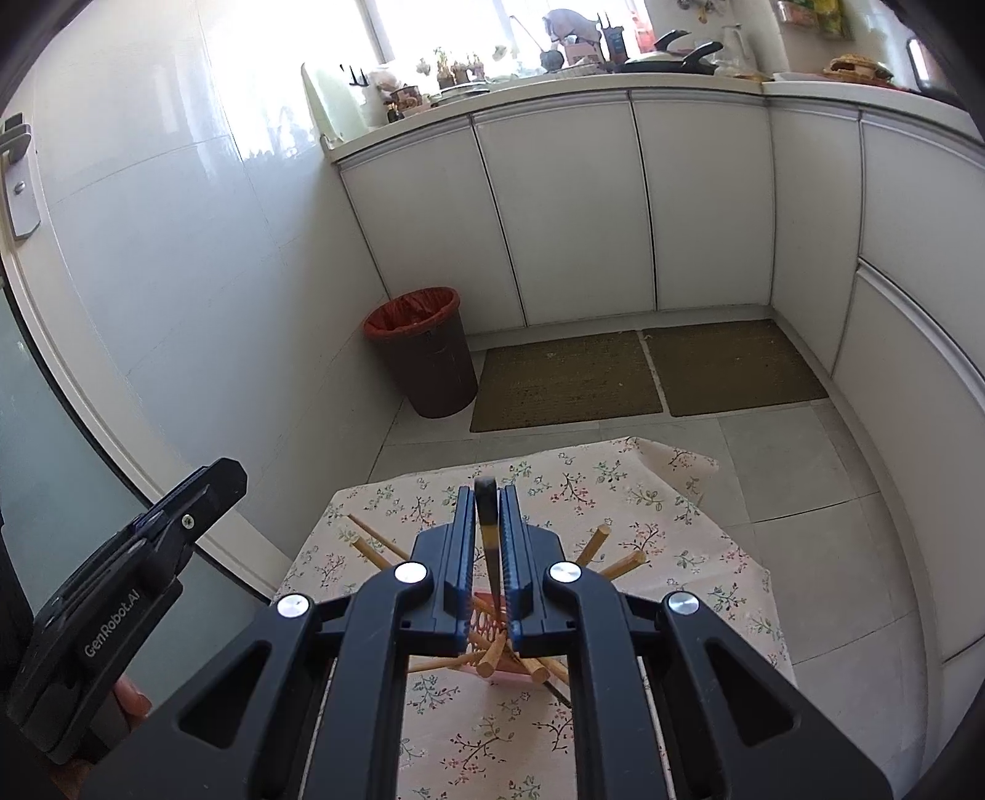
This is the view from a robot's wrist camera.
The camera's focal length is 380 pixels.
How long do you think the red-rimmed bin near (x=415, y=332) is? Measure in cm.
36.8 centimetres.
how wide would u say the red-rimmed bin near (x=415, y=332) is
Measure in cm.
22.2 centimetres.
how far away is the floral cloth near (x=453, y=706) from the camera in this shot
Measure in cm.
29.1 centimetres.
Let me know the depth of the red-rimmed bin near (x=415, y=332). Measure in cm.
87.0 centimetres.
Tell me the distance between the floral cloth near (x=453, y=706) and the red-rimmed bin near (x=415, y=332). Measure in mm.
761 millimetres.
